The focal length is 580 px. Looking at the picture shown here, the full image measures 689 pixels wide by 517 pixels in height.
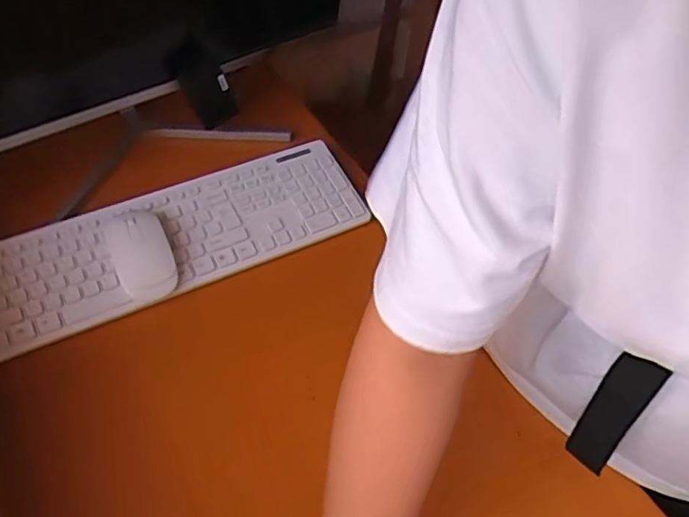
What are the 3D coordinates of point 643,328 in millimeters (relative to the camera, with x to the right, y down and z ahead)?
(141, 33, 286)

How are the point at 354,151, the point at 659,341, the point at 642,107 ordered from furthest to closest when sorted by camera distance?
the point at 354,151 > the point at 659,341 > the point at 642,107

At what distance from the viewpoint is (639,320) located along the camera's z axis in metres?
0.282

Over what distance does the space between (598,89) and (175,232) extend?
0.501m

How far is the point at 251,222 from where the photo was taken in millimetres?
649

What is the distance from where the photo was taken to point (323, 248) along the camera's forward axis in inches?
26.01

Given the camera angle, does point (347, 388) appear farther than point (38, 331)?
No

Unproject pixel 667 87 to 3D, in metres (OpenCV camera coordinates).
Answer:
(0.104, -0.055, 0.197)

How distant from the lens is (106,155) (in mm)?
701

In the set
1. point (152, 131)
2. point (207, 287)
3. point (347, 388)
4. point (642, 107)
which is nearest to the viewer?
point (642, 107)

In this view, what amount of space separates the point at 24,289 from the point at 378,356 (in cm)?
40.1

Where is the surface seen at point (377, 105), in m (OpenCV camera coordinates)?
(0.067, -0.342, 1.309)

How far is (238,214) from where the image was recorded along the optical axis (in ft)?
2.134

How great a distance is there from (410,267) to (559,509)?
44.1 cm

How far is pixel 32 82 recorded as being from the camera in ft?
2.369

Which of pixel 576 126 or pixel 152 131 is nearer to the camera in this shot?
pixel 576 126

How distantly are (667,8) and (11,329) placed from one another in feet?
1.854

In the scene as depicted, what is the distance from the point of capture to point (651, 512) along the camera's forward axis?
601mm

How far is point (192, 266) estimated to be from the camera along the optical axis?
0.607 metres

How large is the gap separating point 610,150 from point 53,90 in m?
0.748

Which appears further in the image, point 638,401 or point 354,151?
point 354,151

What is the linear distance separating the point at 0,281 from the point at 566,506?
624mm

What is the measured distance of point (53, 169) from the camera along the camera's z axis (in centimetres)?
65.4
